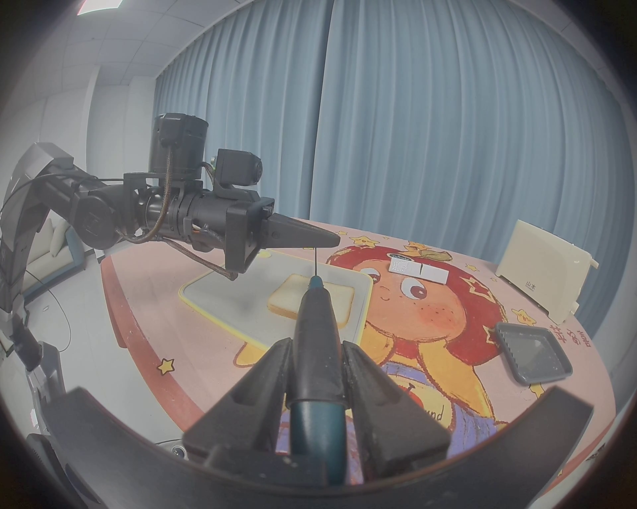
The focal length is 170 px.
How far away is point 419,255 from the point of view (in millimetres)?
411

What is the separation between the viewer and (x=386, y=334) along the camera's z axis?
0.184 m

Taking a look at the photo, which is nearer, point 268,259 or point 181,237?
point 181,237

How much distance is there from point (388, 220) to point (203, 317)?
101.6cm

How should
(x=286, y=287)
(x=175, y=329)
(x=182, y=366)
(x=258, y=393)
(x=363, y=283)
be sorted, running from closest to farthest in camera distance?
(x=258, y=393) < (x=182, y=366) < (x=175, y=329) < (x=286, y=287) < (x=363, y=283)

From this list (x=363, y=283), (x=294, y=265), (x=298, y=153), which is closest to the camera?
(x=363, y=283)

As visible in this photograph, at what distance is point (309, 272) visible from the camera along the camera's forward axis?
0.963 feet

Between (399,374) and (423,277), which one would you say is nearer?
(399,374)

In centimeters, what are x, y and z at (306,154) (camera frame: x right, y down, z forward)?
(-7.2, -62.7, 98.4)

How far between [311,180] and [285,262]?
88.4 cm

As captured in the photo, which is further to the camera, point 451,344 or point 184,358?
point 451,344

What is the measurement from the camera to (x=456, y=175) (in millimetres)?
714

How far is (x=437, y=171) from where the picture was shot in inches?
30.41

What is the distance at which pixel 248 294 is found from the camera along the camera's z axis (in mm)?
227

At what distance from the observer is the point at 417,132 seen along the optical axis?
2.445 ft

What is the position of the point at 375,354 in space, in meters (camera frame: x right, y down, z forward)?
(0.059, 0.104, 0.158)

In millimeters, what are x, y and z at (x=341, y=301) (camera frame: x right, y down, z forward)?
(29, 60, 215)

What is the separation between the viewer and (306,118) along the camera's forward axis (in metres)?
0.894

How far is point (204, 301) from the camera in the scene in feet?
0.660

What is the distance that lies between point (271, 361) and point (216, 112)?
6.348 ft

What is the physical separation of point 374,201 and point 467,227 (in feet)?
1.926

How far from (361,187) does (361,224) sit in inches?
9.16

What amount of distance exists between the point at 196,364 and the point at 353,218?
41.10 inches
